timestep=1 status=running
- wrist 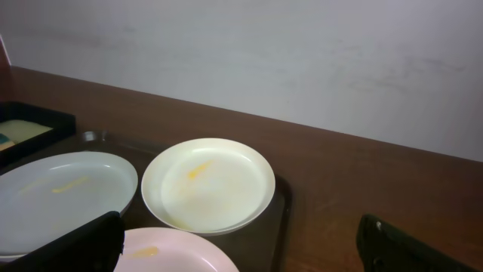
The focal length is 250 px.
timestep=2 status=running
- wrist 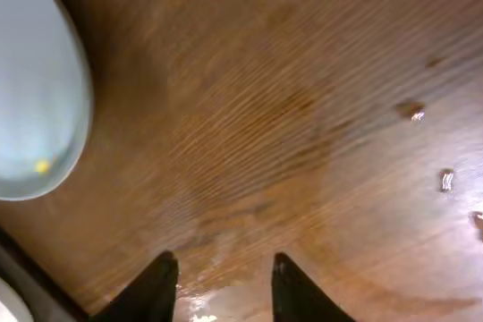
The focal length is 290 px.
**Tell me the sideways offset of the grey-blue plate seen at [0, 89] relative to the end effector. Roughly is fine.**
171 mm to the left

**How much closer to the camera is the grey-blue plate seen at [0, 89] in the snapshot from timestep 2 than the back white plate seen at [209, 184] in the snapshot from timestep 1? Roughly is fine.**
149 mm

